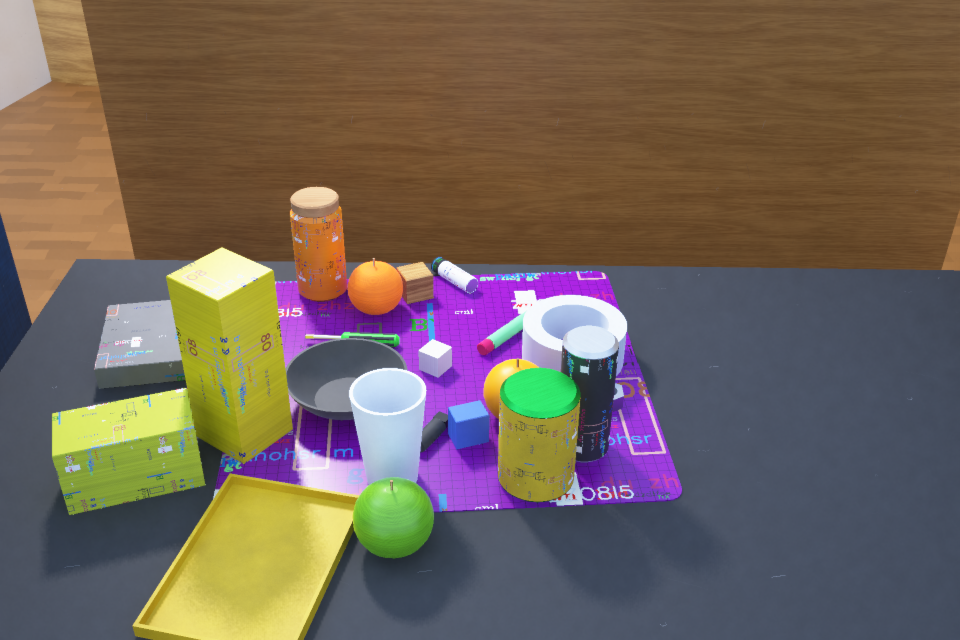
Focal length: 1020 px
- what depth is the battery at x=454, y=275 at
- 127.4 cm.
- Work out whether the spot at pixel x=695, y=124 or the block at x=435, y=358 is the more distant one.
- The spot at pixel x=695, y=124.
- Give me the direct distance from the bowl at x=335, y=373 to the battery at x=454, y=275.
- 23.2 cm.
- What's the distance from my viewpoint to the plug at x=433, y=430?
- 102.8 cm.
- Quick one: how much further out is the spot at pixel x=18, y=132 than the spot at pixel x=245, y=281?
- 288.5 cm.
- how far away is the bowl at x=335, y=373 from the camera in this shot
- 111.7 cm.
